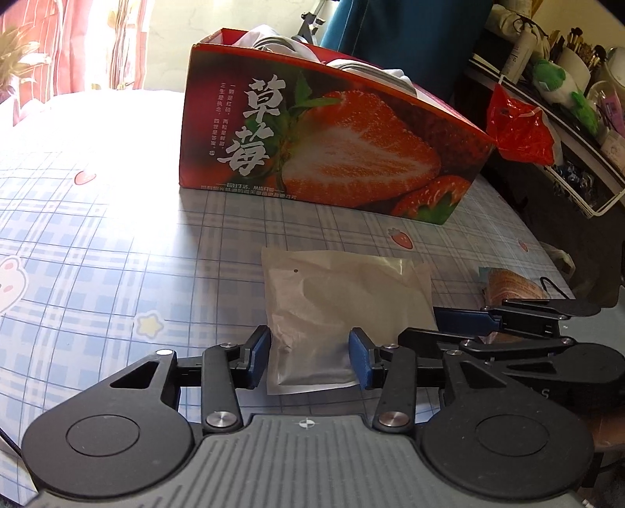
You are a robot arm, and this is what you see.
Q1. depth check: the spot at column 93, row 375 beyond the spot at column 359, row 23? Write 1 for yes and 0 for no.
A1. 0

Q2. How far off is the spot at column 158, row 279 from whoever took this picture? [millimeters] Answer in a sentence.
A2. It's roughly 175 mm from the lens.

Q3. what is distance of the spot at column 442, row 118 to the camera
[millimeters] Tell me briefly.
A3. 223 mm.

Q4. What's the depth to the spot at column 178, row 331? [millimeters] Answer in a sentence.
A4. That's 157 mm.

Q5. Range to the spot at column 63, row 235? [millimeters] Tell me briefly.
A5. Depth: 168 mm.

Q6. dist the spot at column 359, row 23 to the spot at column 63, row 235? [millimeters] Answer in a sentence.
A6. I get 562 mm.

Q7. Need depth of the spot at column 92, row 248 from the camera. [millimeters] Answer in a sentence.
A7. I'd estimate 171 mm.

